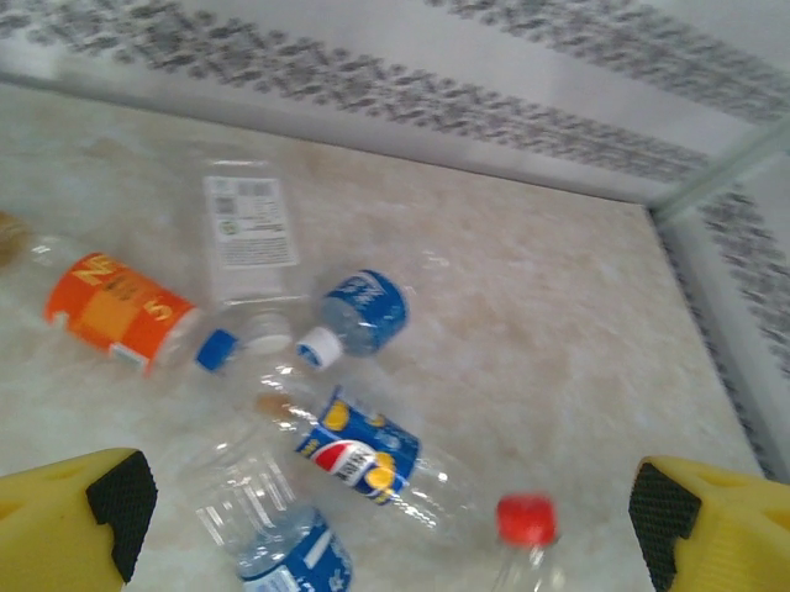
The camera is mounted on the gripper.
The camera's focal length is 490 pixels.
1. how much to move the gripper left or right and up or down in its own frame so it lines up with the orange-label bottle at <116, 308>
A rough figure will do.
To line the gripper up with the orange-label bottle at <116, 308> in its own frame, it should move 17 centimeters to the left and 7 centimeters down.
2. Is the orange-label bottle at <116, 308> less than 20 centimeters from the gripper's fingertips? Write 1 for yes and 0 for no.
0
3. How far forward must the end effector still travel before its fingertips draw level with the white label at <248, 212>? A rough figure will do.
Measured along the approach axis, the fingertips are short of the white label at <248, 212> by 31 centimeters.
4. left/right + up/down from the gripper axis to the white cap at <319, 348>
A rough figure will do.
The alignment correction needed for the white cap at <319, 348> in gripper coordinates is 5 centimeters to the left and 12 centimeters down.
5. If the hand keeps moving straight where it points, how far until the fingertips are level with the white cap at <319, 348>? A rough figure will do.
Projected onto the approach axis, the distance from the fingertips to the white cap at <319, 348> comes to 25 centimeters.
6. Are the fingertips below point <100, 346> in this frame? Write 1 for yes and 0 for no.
1.
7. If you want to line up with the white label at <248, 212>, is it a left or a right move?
Measured against the claw, the white label at <248, 212> lies left.
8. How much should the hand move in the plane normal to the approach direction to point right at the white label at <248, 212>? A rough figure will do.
Aligning the claw with the white label at <248, 212> in gripper coordinates takes 11 centimeters to the left and 4 centimeters down.
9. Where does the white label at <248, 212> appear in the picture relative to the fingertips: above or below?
The white label at <248, 212> appears above the fingertips in the picture.
